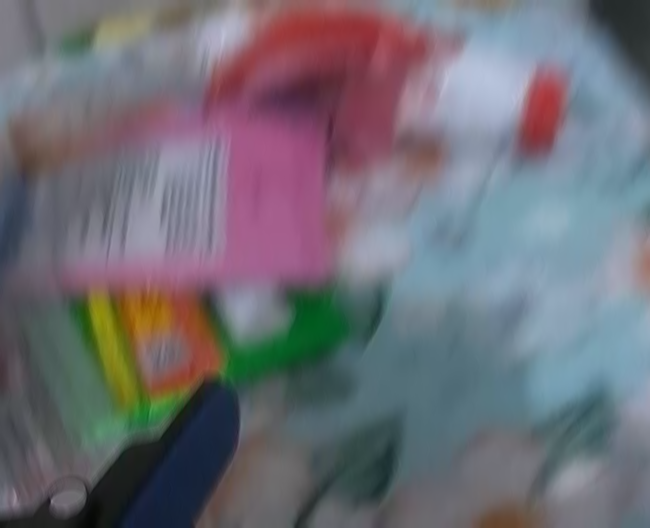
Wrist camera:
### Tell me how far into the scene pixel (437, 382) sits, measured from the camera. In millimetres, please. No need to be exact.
181

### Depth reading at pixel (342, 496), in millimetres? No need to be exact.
159

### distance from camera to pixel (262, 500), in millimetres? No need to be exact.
164

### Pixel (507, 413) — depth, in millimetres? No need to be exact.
165

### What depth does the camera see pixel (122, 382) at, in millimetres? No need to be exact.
199

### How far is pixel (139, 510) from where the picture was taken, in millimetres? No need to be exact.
73

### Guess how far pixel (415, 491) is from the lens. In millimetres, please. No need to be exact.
155

